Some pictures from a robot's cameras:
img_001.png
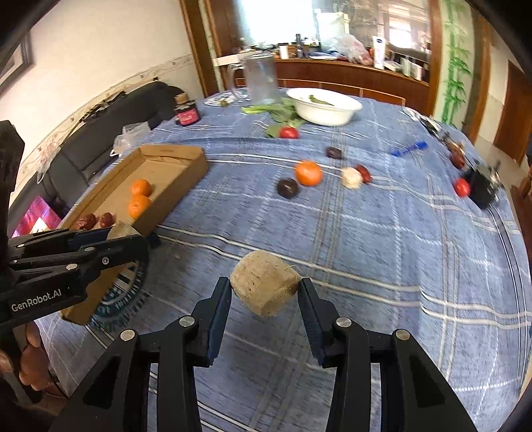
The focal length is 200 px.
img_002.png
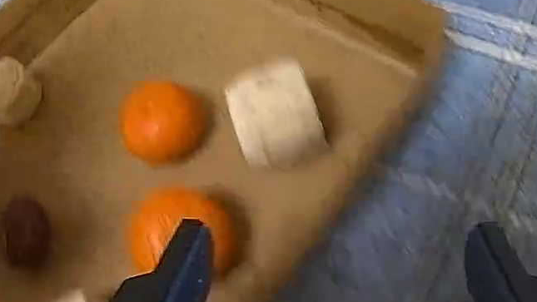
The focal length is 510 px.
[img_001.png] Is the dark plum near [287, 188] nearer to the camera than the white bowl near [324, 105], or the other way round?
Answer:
The dark plum is closest.
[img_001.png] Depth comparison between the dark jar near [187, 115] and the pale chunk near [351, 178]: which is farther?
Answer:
The dark jar is further.
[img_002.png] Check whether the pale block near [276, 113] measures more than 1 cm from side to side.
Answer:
yes
